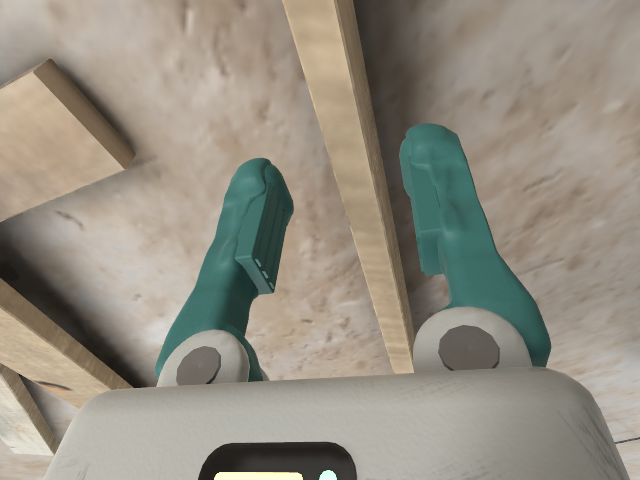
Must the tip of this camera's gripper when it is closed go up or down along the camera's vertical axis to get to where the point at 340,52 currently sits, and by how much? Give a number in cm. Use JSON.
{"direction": "up", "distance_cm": 3.6}

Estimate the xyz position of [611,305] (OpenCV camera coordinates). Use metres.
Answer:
(0.224, 0.050, 0.294)

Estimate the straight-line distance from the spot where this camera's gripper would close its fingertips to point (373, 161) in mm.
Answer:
37

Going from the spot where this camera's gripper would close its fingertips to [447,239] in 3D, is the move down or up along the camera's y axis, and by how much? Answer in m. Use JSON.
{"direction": "down", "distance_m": 0.021}

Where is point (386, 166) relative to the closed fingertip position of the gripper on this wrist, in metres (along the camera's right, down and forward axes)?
(0.029, -0.019, 0.085)

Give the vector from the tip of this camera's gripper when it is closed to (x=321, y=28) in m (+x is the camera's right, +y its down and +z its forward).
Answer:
(-0.007, -0.041, -0.010)

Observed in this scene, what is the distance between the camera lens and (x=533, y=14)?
15.3 cm

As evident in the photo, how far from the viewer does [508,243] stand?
9.72 inches

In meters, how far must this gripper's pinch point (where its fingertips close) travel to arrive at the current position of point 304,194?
0.10

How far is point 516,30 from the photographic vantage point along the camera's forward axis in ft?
0.52

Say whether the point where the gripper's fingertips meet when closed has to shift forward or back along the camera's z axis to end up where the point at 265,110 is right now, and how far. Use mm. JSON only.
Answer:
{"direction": "forward", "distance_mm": 63}

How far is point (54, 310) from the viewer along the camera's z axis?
1.017 ft

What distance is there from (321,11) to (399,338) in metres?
0.18

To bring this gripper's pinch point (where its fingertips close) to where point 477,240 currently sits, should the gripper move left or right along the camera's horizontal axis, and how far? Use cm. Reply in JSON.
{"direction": "right", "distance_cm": 2.6}

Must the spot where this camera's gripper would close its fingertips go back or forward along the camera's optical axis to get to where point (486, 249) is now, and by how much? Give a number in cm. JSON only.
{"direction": "back", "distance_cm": 4.3}

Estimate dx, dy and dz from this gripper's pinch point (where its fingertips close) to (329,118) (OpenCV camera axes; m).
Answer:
(-0.004, -0.021, 0.011)

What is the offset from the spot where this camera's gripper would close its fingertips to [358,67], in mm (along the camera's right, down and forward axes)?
(7, -43, 19)

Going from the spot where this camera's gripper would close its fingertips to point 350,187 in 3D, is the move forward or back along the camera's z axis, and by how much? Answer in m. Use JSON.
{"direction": "forward", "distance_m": 0.032}
